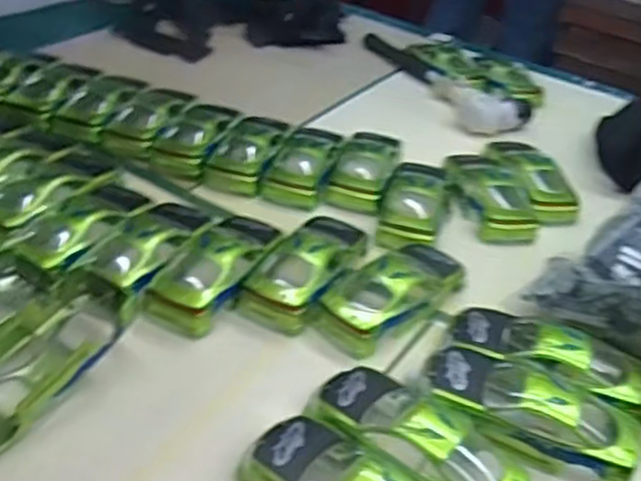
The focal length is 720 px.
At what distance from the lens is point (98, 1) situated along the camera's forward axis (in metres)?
0.94

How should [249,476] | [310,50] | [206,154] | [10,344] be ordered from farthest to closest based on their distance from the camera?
[310,50]
[206,154]
[10,344]
[249,476]

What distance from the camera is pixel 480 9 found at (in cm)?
203.9

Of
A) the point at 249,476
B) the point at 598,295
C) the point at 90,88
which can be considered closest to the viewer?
the point at 249,476

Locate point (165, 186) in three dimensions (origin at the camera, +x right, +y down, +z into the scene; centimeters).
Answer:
(-13.2, -4.6, 61.5)

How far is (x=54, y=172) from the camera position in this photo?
0.57 metres

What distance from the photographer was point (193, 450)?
1.330 feet

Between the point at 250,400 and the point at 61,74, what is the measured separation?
0.43 metres

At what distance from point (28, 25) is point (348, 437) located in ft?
2.37

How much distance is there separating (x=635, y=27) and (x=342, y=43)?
49.72 inches

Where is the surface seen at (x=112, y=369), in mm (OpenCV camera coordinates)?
(-126, 78, 436)

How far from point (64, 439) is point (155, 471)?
2.14 inches

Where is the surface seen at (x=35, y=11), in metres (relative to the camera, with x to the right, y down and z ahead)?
(-0.357, -0.287, 0.903)

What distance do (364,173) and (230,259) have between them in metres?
0.18

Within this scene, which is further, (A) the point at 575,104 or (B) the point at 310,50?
(B) the point at 310,50

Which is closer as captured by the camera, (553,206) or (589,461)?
(589,461)

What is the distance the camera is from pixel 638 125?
699 mm

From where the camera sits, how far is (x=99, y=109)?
0.68 meters

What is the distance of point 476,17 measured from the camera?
204.9 cm

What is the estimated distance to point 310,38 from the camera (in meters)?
0.91

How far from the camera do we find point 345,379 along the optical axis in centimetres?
43.4

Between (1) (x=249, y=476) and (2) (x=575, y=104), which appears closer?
(1) (x=249, y=476)

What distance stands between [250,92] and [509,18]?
148.6 cm
